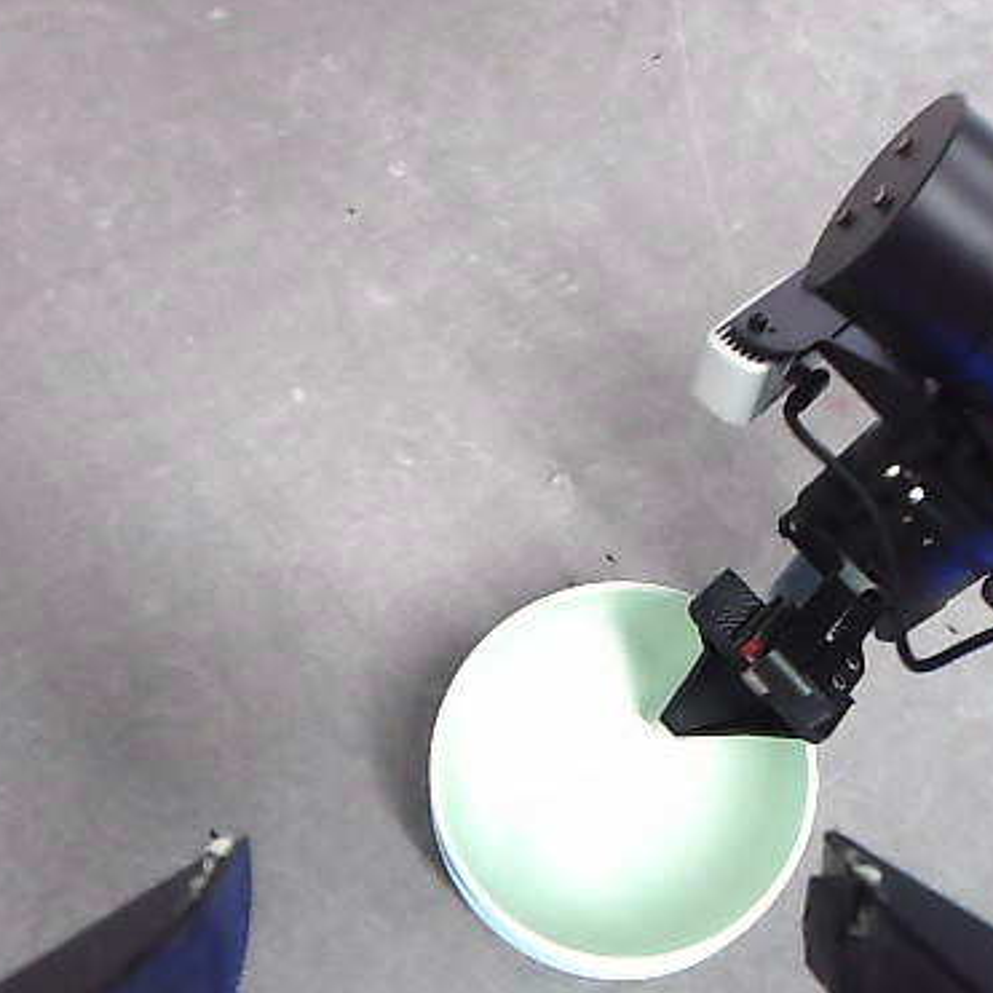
Counting only the direction the gripper points, the pale green bowl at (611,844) is ahead of the jaw tips by 311 millimetres.
Laterally, the pale green bowl lies away from the gripper tips by 31 millimetres right.
